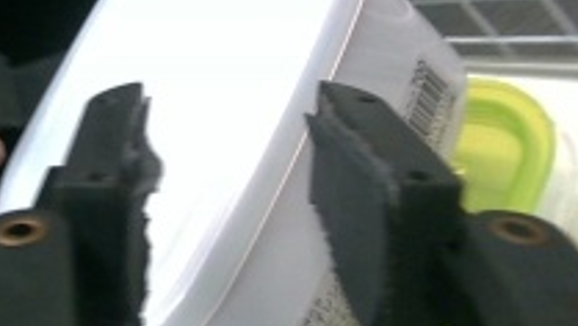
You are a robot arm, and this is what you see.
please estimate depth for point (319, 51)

About 12.8 centimeters.

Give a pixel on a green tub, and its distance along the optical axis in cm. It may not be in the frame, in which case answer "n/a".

(507, 142), 16.4 centimeters

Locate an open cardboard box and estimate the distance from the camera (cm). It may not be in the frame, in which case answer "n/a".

n/a

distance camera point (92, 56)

About 20.5 centimeters.

